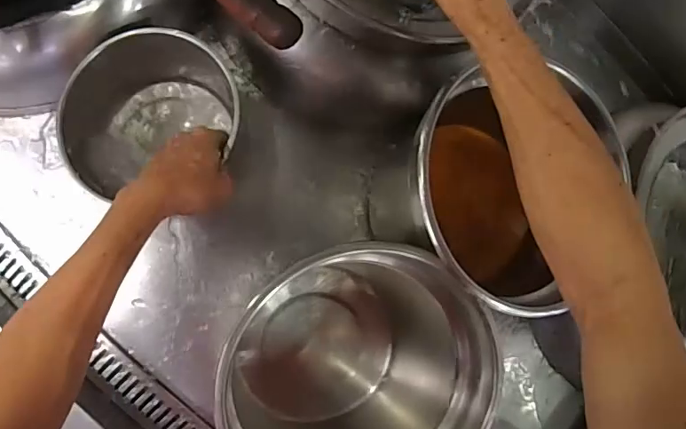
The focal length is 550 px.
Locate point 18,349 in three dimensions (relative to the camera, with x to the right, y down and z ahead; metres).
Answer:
(-0.197, 0.090, 0.290)

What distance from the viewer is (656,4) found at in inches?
24.70

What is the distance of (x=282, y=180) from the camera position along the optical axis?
0.619 m

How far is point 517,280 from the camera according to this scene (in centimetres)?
58.4

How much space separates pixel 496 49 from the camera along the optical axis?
0.363 metres

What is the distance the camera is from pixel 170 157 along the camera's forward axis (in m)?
0.431

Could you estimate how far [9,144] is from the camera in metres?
0.548

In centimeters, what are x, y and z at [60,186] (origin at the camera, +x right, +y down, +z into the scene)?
(-32.0, -2.7, 56.4)

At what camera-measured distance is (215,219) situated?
60.1 centimetres

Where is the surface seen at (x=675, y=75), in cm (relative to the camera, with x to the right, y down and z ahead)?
(49.0, -17.9, 66.5)

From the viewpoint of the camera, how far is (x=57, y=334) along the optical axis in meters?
0.309

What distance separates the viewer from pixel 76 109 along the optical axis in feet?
1.565
